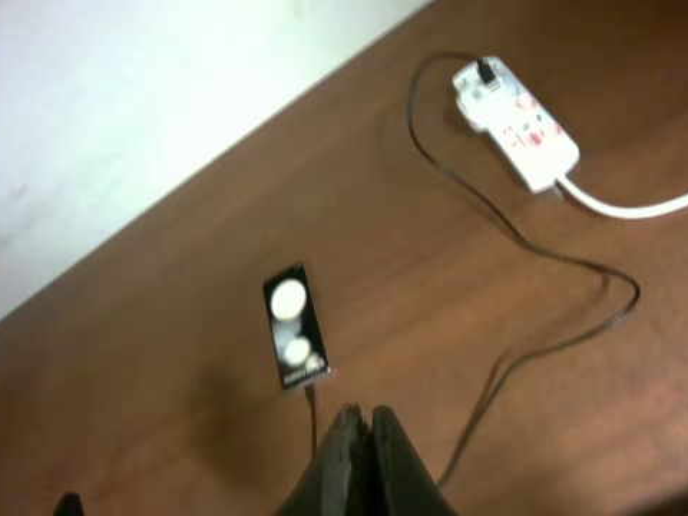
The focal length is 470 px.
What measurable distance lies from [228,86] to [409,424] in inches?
23.02

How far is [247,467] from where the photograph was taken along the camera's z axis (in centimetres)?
57.0

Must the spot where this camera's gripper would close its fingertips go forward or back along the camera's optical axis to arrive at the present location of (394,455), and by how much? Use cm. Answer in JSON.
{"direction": "back", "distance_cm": 2.5}

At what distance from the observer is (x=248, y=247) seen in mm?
722

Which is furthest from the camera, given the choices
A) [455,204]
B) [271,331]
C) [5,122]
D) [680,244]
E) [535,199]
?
[5,122]

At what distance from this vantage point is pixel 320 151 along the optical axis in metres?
0.731

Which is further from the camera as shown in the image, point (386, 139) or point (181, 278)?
point (181, 278)

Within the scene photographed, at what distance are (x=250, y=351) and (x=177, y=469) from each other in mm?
177

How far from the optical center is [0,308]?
966 millimetres

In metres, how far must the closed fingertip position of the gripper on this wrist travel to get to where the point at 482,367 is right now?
0.415

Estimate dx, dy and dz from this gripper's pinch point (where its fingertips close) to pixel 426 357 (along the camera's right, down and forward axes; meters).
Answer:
(0.087, 0.076, 0.417)

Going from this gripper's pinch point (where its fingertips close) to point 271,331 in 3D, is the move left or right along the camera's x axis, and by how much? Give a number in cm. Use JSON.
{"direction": "left", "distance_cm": 10.1}

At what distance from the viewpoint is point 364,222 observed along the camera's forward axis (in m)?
0.632

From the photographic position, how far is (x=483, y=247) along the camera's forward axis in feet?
1.738

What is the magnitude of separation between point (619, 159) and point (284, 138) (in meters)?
0.508

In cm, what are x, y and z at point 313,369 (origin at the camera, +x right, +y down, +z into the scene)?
(-3.7, 13.6, 57.4)

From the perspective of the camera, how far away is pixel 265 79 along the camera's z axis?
2.524 ft

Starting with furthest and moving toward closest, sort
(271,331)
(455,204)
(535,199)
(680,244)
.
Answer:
(271,331) → (455,204) → (535,199) → (680,244)

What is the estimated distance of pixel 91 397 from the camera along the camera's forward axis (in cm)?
76.2

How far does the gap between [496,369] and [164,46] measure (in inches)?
24.69

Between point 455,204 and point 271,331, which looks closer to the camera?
point 455,204

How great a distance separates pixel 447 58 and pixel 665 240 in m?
0.402

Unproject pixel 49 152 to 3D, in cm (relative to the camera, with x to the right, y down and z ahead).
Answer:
(-46.0, -16.5, 75.0)

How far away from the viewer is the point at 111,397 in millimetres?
739

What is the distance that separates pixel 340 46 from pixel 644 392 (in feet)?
2.146

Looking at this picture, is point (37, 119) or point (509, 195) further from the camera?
point (37, 119)

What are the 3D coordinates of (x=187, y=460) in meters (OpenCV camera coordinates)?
(-0.204, 0.265, 0.618)
